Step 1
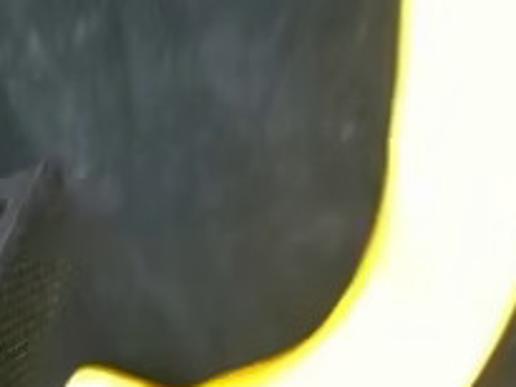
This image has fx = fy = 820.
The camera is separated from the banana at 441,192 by 0.168 metres.
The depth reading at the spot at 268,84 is 0.189 metres.
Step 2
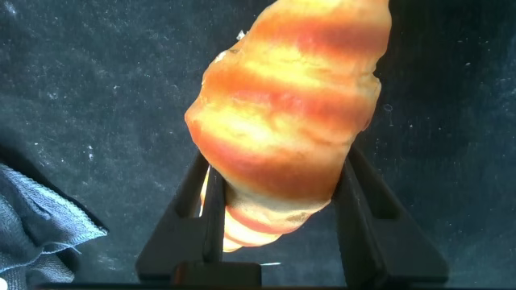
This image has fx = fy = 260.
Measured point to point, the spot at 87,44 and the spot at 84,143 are 0.055 metres apart.
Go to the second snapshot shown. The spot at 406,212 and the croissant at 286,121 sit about 0.052 metres from each other.
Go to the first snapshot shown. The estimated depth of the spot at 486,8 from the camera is 0.154 metres.
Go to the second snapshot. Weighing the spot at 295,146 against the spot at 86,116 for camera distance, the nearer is the spot at 295,146.
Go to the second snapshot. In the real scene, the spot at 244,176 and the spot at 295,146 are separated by 0.022 metres, point to point.
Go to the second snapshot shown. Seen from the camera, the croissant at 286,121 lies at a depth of 0.093 metres.
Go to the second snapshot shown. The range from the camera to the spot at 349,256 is 0.100 metres.
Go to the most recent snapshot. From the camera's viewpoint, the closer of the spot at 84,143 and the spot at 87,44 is the spot at 87,44.
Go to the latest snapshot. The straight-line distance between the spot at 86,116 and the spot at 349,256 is 0.136 metres.
